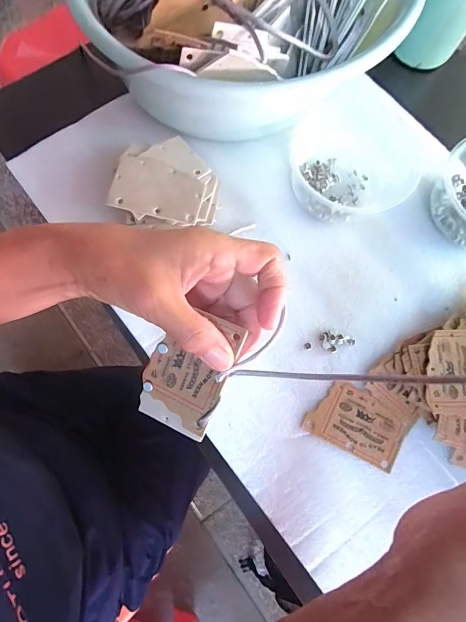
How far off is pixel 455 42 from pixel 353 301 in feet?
1.032

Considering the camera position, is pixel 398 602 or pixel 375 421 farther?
pixel 375 421

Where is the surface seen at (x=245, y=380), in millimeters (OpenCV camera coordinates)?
(6, 64, 305)

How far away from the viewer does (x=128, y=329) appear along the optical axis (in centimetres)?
31.1

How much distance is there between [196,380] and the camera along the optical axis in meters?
0.232

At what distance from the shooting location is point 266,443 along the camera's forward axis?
0.295 meters

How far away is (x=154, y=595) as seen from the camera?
83.3 centimetres

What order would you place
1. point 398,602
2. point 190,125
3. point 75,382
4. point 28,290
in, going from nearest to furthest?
point 398,602, point 28,290, point 190,125, point 75,382

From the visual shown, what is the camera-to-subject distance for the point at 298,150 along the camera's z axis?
39.1 centimetres

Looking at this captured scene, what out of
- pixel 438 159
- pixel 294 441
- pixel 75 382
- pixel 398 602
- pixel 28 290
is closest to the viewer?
pixel 398 602

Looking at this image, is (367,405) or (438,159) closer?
(367,405)

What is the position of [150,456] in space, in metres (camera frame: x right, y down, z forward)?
(-0.109, 0.190, 0.417)

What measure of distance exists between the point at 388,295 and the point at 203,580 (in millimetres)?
891

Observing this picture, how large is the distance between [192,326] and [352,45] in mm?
295

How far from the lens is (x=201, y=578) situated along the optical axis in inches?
33.26

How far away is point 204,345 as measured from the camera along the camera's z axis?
210 mm

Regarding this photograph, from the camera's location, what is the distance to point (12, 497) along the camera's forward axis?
239mm

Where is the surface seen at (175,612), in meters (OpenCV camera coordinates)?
(-0.151, 0.779, 0.795)

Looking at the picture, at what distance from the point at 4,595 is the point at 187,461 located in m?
0.267

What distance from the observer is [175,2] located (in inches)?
11.52

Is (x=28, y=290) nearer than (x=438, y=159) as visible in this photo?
Yes

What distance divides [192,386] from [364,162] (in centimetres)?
30.2
